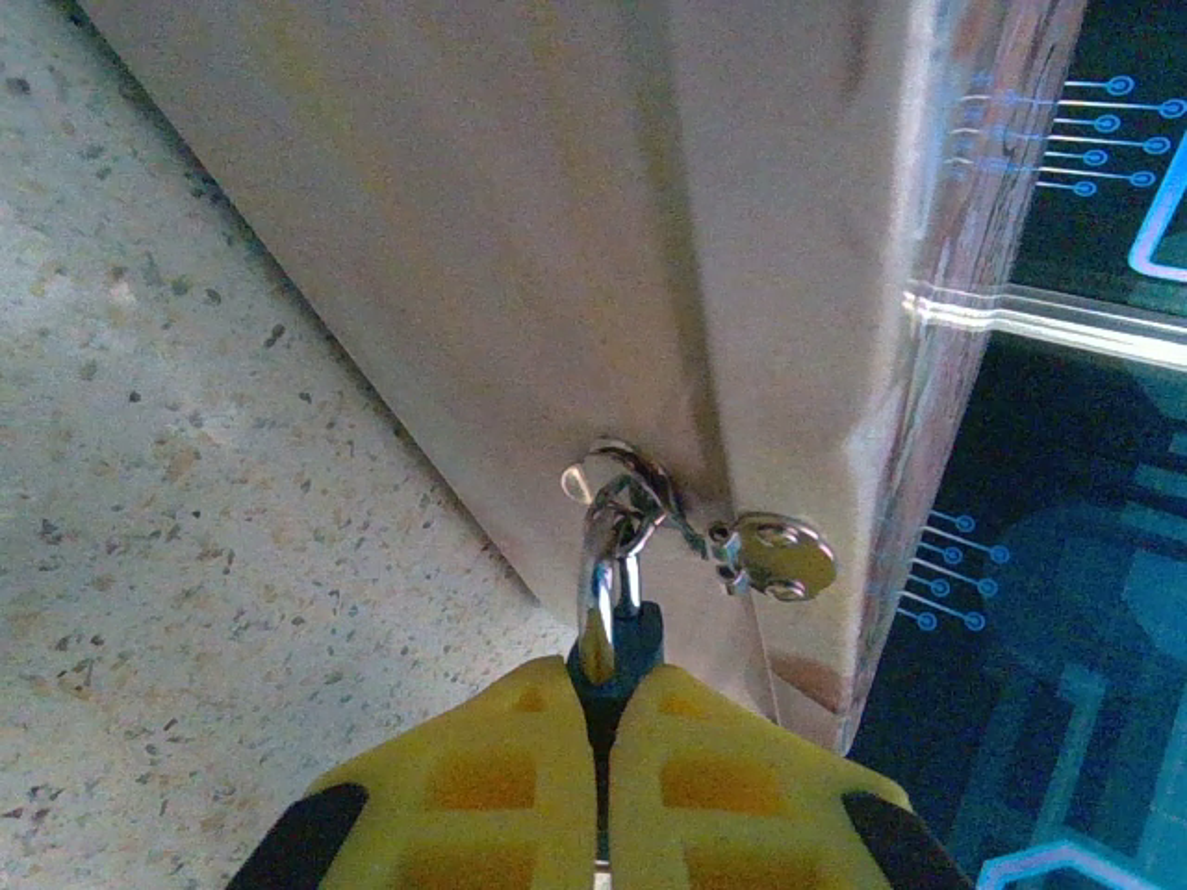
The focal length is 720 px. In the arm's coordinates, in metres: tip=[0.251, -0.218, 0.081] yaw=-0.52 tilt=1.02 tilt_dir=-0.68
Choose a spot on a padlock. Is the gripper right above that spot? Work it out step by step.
Padlock: at (624, 646)
Spot straight below the gripper: (260, 517)
Offset right in the image: about 0.002 m
Offset up in the image: about 0.013 m, ignoring height (the point only appears below the landing spot because of the viewpoint)
Image right, in the arm's axes = (cos(yaw), sin(yaw)) = (cos(-0.52), sin(-0.52)) = (0.868, -0.497)
Image up, in the arm's axes = (-sin(yaw), cos(yaw)) = (0.497, 0.868)
Move = offset right * image right + offset up * image up = 0.002 * (0.868, -0.497) + 0.013 * (0.497, 0.868) = (0.008, 0.010) m
Goal = tip + move = (0.251, -0.218) + (0.008, 0.010) = (0.259, -0.208) m
Length of the move = sqrt(0.008^2 + 0.010^2) = 0.013 m
Lined up (within 0.02 m)? 0.013 < 0.02, so yes
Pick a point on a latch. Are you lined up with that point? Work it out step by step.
Latch: at (779, 553)
Spot straight below the gripper: (260, 517)
Offset right in the image: about 0.016 m
Offset up in the image: about 0.022 m, ignoring height (the point only appears below the landing spot because of the viewpoint)
Image right, in the arm's axes = (cos(yaw), sin(yaw)) = (cos(-0.52), sin(-0.52)) = (0.868, -0.497)
Image up, in the arm's axes = (-sin(yaw), cos(yaw)) = (0.497, 0.868)
Move = offset right * image right + offset up * image up = 0.016 * (0.868, -0.497) + 0.022 * (0.497, 0.868) = (0.025, 0.011) m
Goal = tip + move = (0.251, -0.218) + (0.025, 0.011) = (0.276, -0.207) m
Length of the move = sqrt(0.025^2 + 0.011^2) = 0.027 m
Lined up (within 0.02 m)? 0.027 >= 0.02, so no
